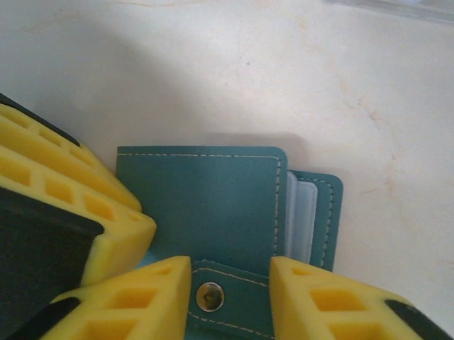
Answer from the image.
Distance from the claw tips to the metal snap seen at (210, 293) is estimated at 10 mm.
